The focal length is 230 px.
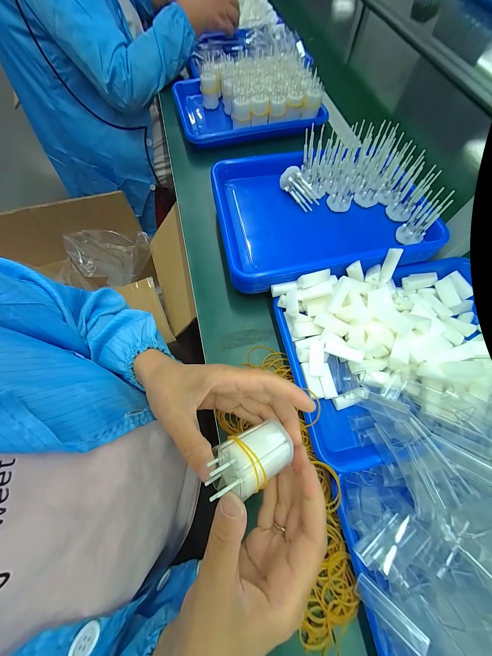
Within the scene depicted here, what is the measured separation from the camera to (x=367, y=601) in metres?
0.208

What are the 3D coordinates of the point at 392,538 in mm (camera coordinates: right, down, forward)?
(143, 205, 222)

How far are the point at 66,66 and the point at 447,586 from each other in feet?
3.893

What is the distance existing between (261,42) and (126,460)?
106.2 centimetres

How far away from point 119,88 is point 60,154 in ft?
1.251

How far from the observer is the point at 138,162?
0.829 metres

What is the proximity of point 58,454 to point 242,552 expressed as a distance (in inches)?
6.44

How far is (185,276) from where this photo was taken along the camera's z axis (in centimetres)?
79.0

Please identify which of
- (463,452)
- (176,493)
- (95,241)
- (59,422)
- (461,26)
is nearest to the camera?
(59,422)

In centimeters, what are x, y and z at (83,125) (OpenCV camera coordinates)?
(-51.6, -64.5, 72.8)

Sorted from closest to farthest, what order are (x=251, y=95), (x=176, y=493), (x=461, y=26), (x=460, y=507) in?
1. (x=460, y=507)
2. (x=176, y=493)
3. (x=251, y=95)
4. (x=461, y=26)

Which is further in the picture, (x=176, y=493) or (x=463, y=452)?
(x=176, y=493)

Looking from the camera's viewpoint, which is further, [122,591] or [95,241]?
[95,241]

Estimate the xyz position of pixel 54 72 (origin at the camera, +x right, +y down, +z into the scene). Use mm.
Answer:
(-523, -699, 627)

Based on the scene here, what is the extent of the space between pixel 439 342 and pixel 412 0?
6.587 feet

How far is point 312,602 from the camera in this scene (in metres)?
0.234

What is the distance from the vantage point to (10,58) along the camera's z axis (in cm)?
62.3

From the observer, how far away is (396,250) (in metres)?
0.318

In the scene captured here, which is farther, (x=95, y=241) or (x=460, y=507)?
(x=95, y=241)

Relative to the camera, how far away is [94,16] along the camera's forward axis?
511 millimetres

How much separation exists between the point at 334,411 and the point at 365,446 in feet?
0.167

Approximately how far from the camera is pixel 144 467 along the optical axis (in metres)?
0.238

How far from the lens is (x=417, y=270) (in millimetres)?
362
